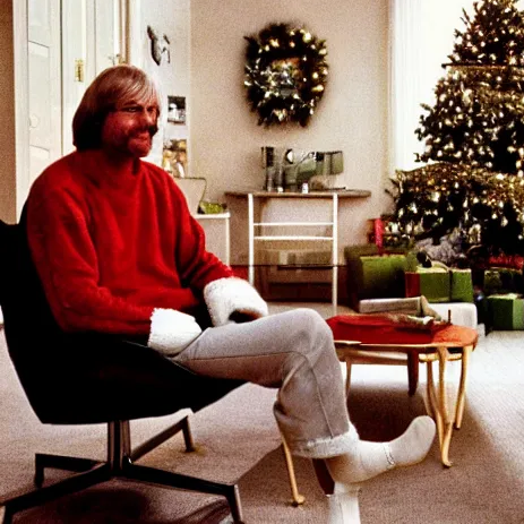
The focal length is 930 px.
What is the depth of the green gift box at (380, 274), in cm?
611.3
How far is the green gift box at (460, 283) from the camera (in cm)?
557.4
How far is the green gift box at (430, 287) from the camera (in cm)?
552.0
